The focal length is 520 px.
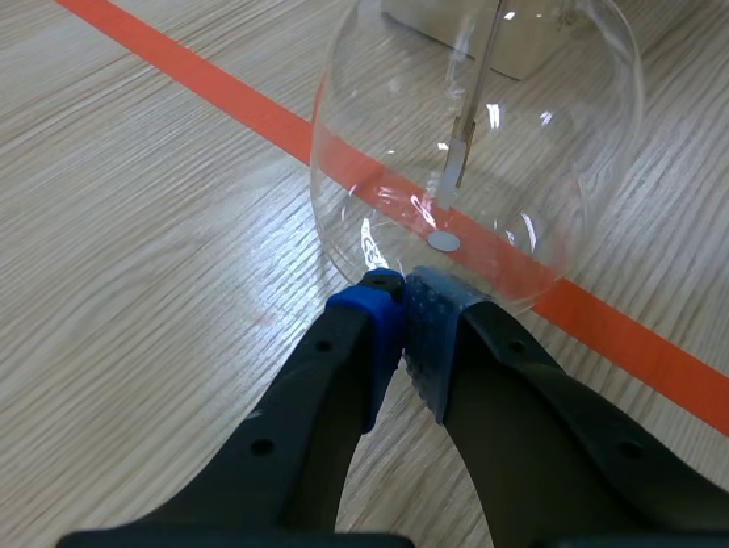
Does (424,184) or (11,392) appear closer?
(11,392)

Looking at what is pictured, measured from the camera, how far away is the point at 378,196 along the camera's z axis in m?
0.228

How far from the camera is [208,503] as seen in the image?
0.226 feet

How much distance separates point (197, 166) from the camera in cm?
21.1

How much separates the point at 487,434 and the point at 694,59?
258 millimetres

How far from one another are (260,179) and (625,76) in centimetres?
18.7

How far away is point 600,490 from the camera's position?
0.075m

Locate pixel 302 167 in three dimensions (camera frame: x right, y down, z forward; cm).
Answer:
(-2.6, -4.4, 21.5)

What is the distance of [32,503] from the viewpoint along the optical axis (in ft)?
0.462

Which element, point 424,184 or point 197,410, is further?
point 424,184

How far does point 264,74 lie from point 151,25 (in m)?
0.074

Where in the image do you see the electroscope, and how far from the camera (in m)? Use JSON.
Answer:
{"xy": [478, 117], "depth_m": 0.263}

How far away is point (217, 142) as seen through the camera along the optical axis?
219mm

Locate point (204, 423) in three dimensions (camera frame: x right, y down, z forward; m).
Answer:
(-0.048, 0.045, 0.155)

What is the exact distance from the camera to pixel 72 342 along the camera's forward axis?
167 mm

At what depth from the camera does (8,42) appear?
0.254m

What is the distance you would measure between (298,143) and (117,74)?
0.099 metres
